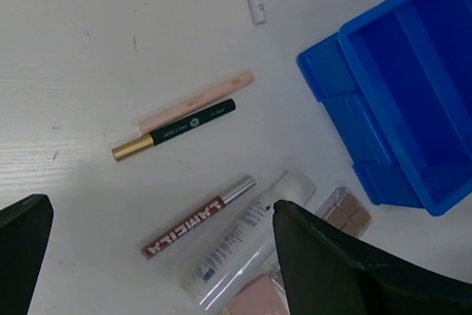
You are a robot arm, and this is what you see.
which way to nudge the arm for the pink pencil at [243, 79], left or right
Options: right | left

right

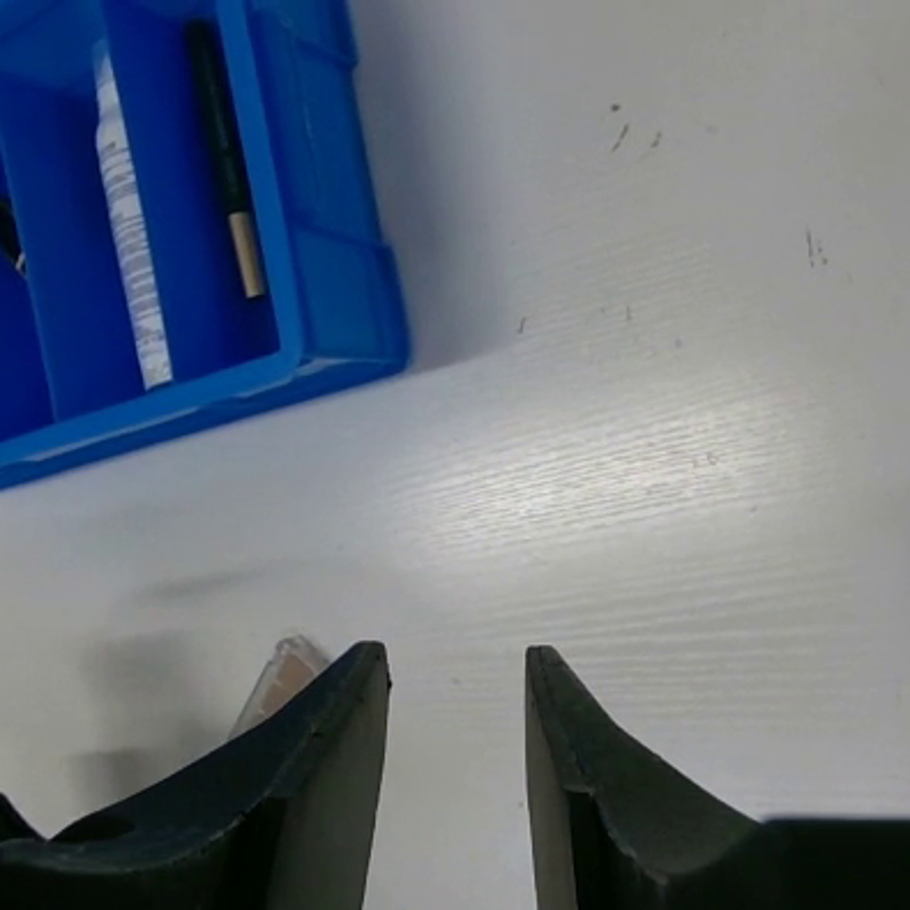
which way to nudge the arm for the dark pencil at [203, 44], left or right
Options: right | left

left

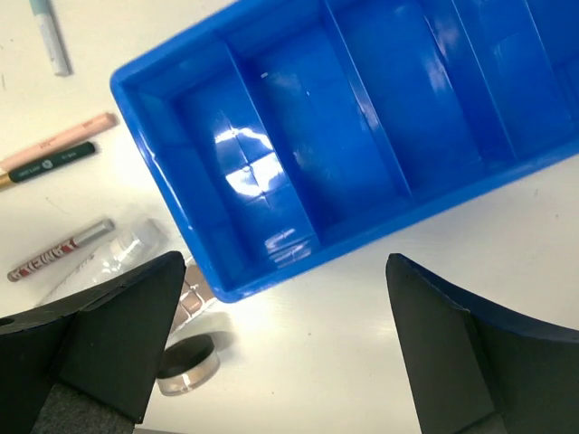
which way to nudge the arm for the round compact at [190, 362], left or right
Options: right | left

left

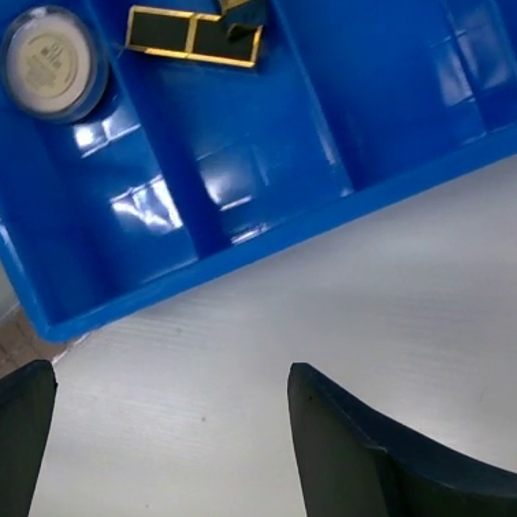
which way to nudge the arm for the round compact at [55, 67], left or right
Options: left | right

left

